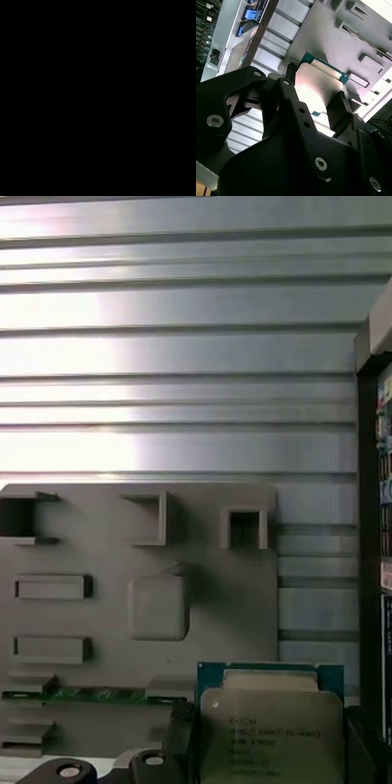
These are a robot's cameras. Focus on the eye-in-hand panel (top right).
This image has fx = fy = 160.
Query: camera to the cpu located at (318, 81) distance pls
Result: Approximately 14.6 cm
Query: Depth estimate for pixel (387, 27), please.
Result: Approximately 30.8 cm
Query: Pixel (275, 65) or pixel (358, 23), which one's closer?
Result: Pixel (358, 23)
